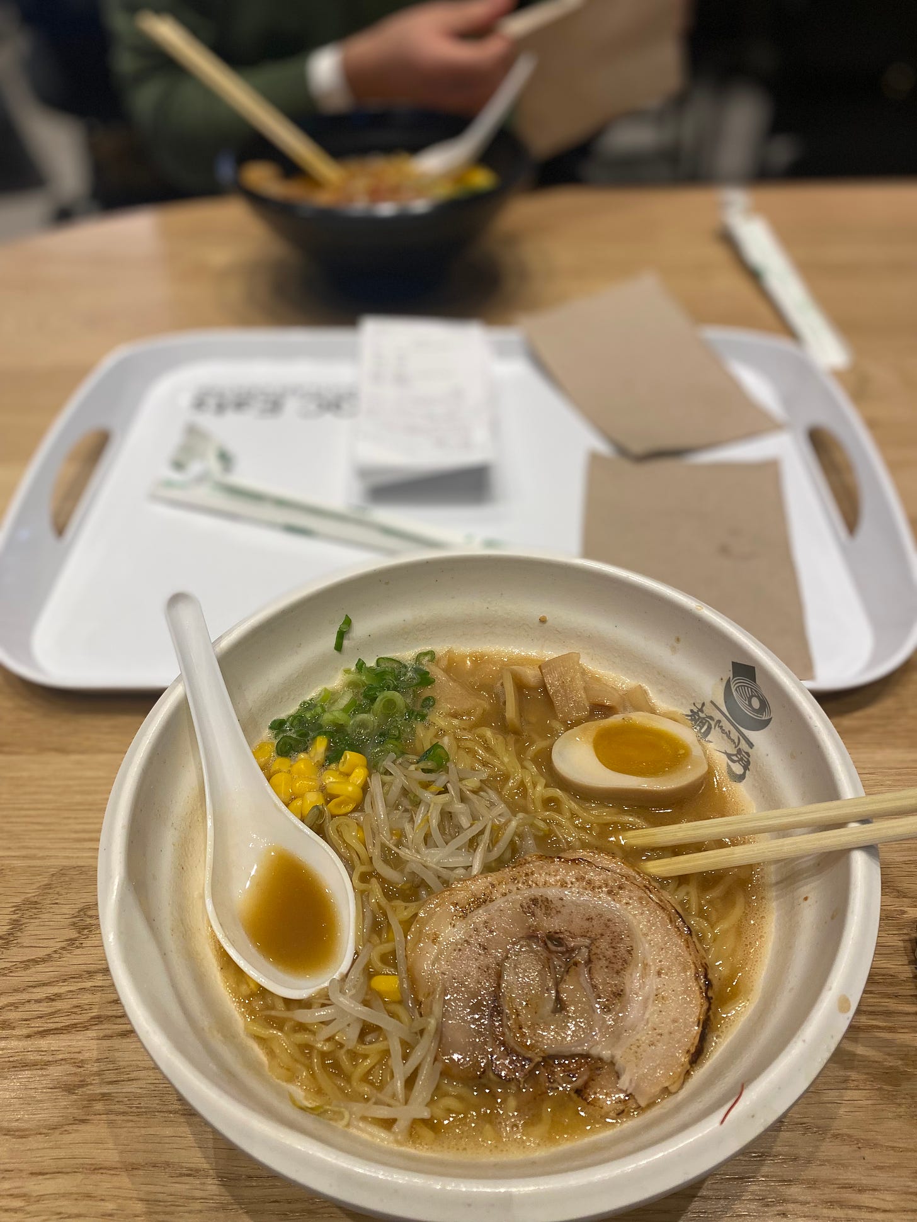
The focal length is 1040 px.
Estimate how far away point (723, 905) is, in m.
0.31
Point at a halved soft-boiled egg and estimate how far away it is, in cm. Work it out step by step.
Pixel: (632, 759)
Edges: (552, 753), (706, 765)
Apparent size = √((706 - 552)² + (765 - 753)²) = 154 px
True size ≈ 4.9 cm
Depth = focal length × true size / apparent size = 1040 × 4.9 / 154 = 33.1 cm
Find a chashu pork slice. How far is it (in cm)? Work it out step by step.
Pixel: (563, 976)
Edges: (410, 932), (706, 1018)
Apparent size = √((706 - 410)² + (1018 - 932)²) = 308 px
True size ≈ 8.7 cm
Depth = focal length × true size / apparent size = 1040 × 8.7 / 308 = 29.4 cm
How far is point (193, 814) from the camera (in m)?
0.31
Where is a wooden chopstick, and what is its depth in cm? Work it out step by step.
Pixel: (240, 94)
Edges: (142, 11), (340, 180)
Apparent size = √((340 - 142)² + (180 - 11)²) = 260 px
True size ≈ 14.5 cm
Depth = focal length × true size / apparent size = 1040 × 14.5 / 260 = 58.0 cm
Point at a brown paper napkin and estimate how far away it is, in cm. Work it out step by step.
Pixel: (642, 372)
Edges: (544, 310), (747, 435)
Apparent size = √((747 - 544)² + (435 - 310)²) = 238 px
True size ≈ 12.1 cm
Depth = focal length × true size / apparent size = 1040 × 12.1 / 238 = 52.9 cm
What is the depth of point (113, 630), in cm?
41.9
